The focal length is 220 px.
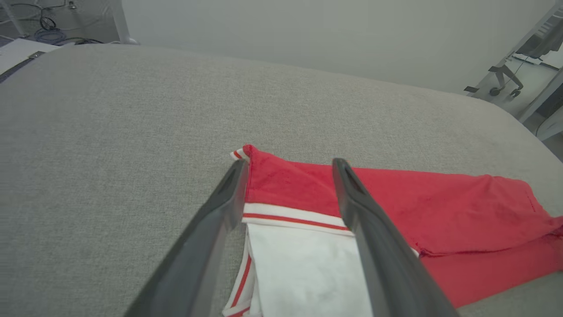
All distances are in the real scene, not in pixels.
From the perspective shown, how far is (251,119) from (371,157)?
16.7 centimetres

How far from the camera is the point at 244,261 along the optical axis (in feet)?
0.591

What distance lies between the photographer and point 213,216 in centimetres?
7.2

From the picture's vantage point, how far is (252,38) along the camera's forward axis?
0.598m

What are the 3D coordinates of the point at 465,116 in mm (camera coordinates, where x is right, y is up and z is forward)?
(393, 74, 443)

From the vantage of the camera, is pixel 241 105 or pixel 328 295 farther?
pixel 241 105

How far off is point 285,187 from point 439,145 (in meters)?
0.287

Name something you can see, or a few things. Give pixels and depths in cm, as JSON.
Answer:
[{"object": "garment", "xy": [417, 197], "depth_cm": 25.4}]

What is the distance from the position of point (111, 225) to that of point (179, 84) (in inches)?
7.95

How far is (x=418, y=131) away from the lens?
1.150ft

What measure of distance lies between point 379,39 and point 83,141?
71.9cm

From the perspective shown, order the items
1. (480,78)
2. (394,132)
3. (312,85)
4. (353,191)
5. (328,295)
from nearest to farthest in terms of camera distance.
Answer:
(353,191) → (328,295) → (394,132) → (312,85) → (480,78)

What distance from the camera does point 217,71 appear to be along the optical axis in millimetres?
350

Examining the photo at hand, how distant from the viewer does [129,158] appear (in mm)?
216

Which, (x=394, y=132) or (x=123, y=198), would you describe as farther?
(x=394, y=132)

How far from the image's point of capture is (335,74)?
0.445 metres

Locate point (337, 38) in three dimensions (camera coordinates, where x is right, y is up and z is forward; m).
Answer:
(0.164, 0.325, 0.616)

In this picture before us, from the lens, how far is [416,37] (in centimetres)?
62.6
